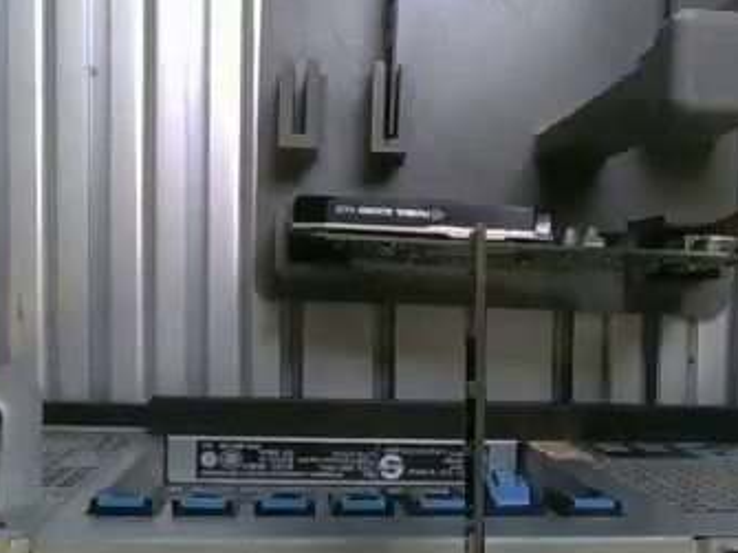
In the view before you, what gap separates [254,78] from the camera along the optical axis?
37.0 centimetres

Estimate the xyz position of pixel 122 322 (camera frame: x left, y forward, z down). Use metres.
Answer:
(0.102, 0.361, 0.019)

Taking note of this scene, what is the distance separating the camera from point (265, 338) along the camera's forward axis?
0.37 m

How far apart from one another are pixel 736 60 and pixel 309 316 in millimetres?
196

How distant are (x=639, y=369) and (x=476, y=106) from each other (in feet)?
0.45

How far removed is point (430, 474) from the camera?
350 millimetres

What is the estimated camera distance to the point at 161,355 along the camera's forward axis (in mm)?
362

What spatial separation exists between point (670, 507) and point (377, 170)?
0.19 m

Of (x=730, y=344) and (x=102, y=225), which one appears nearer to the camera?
(x=102, y=225)

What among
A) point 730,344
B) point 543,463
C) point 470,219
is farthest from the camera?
point 730,344

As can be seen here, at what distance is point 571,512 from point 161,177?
224 mm

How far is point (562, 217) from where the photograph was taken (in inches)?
14.65

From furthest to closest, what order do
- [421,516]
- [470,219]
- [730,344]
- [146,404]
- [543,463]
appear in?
[730,344]
[146,404]
[543,463]
[470,219]
[421,516]

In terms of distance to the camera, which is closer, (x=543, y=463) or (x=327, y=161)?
(x=543, y=463)

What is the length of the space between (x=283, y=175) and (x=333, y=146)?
0.02 metres

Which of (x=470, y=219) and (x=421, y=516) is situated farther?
(x=470, y=219)

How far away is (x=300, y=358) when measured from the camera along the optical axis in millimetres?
367

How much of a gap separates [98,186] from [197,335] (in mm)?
73

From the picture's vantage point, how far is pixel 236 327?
365 mm

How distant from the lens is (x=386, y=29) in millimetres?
369

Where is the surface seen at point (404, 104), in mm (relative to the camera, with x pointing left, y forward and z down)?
(-14, 354, -68)

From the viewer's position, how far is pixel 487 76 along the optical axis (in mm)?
372

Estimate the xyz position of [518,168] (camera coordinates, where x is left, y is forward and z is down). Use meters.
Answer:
(-0.064, 0.371, -0.045)
